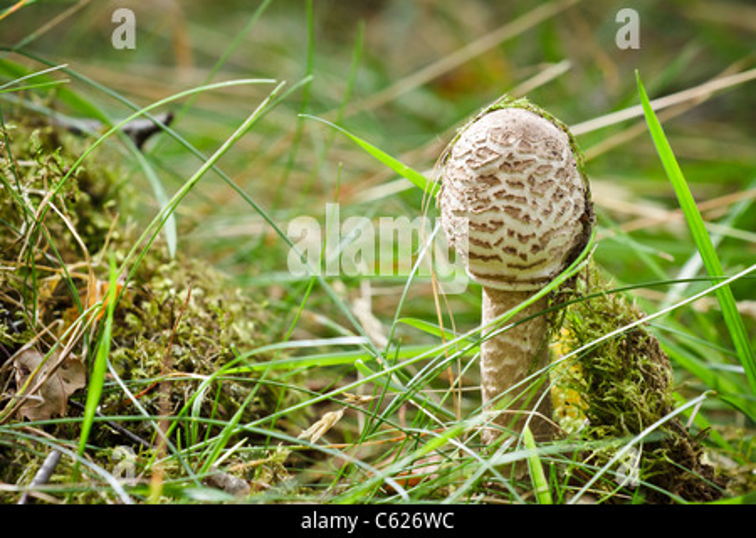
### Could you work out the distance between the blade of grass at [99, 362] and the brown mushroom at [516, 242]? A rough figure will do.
Just about 0.14 m.

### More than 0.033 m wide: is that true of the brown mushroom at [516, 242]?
yep

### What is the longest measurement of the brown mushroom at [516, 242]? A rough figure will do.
About 0.11 m, I think.

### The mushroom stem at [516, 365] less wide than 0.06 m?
yep

